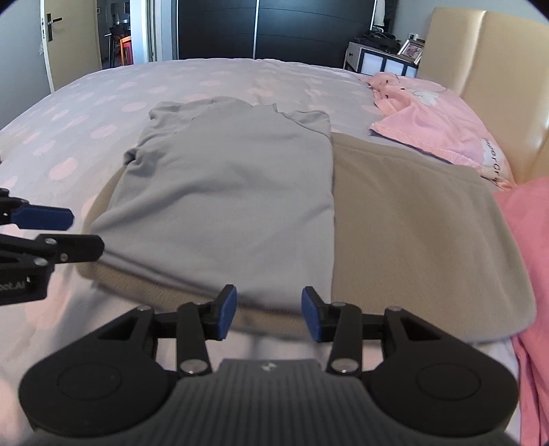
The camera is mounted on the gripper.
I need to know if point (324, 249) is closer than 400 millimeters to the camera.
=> yes
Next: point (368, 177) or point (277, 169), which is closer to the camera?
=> Closer: point (277, 169)
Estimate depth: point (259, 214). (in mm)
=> Approximately 210 millimeters.
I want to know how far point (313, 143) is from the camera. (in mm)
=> I'd estimate 253 millimeters.
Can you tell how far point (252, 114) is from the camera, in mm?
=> I'd estimate 279 millimeters.
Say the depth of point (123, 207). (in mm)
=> That's 194 millimeters.
